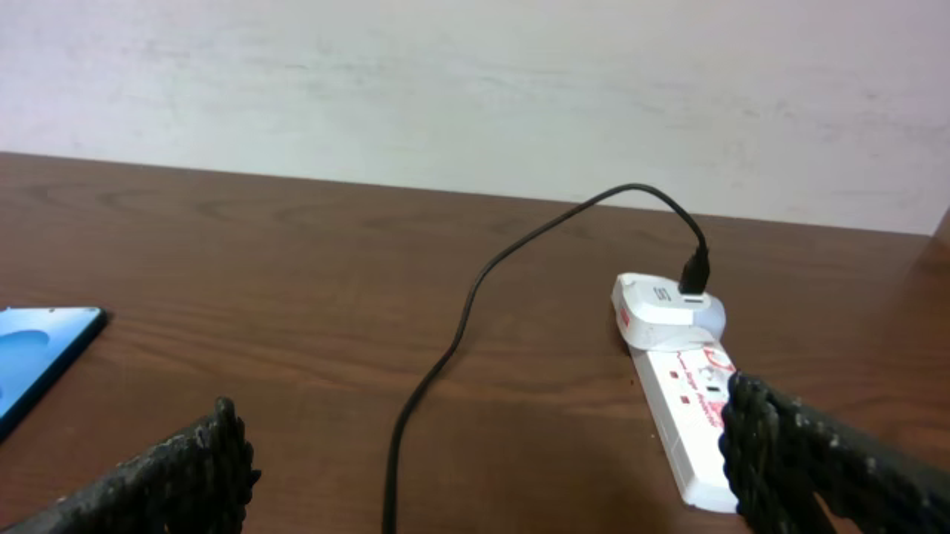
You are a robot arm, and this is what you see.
Q: Does the end effector have to travel left to line up with the phone @ (x=48, y=334)? Return JSON.
A: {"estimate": true}
Q: Operator question: is the charger @ (x=671, y=324) on the right of the gripper? Return JSON.
A: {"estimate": true}
Q: The phone @ (x=48, y=334) — how far ahead of the fingertips along the approach axis, in mm? Return JSON.
A: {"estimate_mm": 209}
